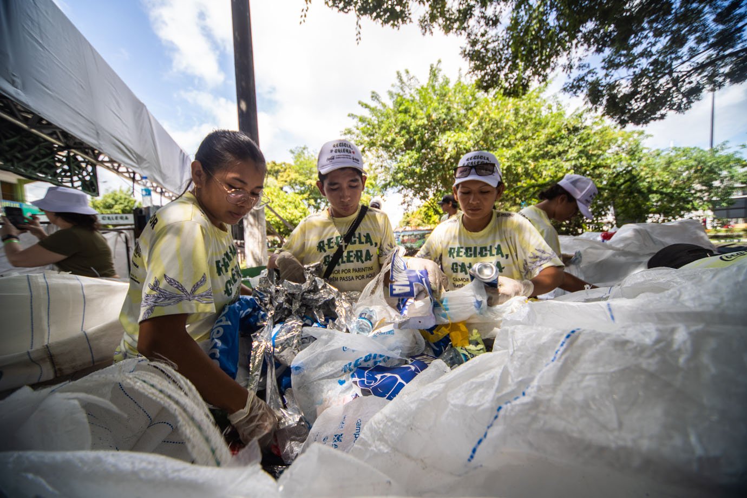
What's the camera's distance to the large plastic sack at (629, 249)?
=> around 2068mm
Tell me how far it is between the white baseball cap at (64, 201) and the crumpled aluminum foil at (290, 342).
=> around 1414mm
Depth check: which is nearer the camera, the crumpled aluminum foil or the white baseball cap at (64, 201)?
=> the crumpled aluminum foil
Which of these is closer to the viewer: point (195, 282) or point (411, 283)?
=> point (195, 282)
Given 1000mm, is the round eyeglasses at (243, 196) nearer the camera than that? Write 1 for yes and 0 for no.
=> 1
